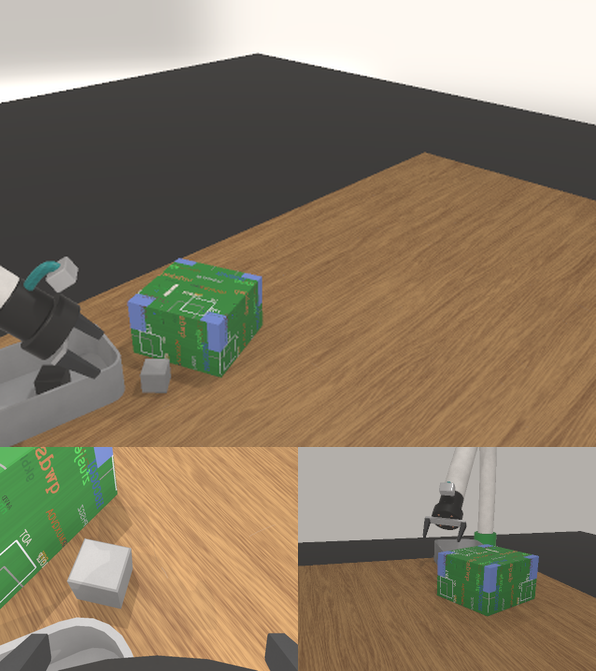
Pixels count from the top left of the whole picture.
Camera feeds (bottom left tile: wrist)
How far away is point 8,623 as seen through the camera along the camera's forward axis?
20.3 centimetres

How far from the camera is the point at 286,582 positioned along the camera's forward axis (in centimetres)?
22.3

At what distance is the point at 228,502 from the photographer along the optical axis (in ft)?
0.862

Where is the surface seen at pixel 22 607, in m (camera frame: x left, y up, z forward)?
(0.095, -0.036, 0.209)

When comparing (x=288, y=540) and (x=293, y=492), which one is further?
(x=293, y=492)

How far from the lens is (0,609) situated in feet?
0.682

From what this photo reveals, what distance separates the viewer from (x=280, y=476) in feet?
0.921

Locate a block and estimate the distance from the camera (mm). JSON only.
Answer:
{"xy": [101, 573], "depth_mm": 185}

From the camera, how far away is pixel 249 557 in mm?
234

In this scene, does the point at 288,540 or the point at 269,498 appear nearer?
the point at 288,540

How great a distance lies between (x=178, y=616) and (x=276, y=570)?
3.60 inches

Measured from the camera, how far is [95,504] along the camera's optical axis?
24.1 cm

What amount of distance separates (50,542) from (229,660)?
0.158 meters

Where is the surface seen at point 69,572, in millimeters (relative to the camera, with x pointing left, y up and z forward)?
(64, -11, 224)

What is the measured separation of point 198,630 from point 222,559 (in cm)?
6.5

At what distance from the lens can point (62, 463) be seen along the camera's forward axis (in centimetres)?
18.1

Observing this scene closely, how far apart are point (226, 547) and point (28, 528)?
156 mm

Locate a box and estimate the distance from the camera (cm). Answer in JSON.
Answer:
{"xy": [27, 498], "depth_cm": 17.2}
